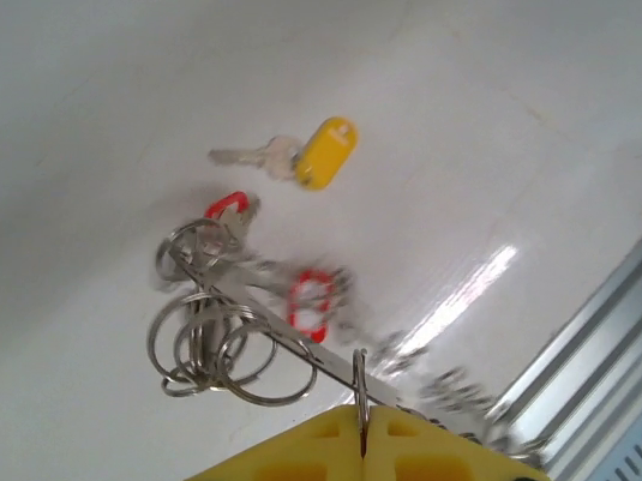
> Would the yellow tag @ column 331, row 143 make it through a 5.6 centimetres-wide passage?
yes
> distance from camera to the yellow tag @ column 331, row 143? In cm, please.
about 27.5 centimetres
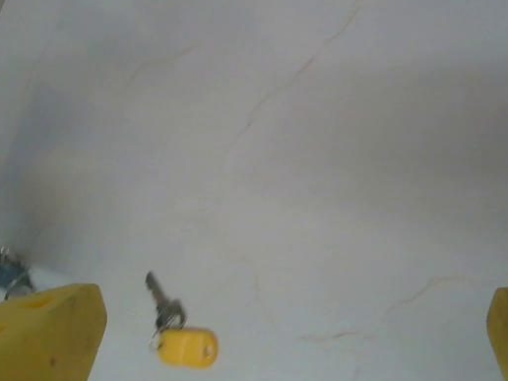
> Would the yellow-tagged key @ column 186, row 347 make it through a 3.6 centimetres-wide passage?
yes
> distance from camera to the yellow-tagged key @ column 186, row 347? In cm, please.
about 25.3 centimetres
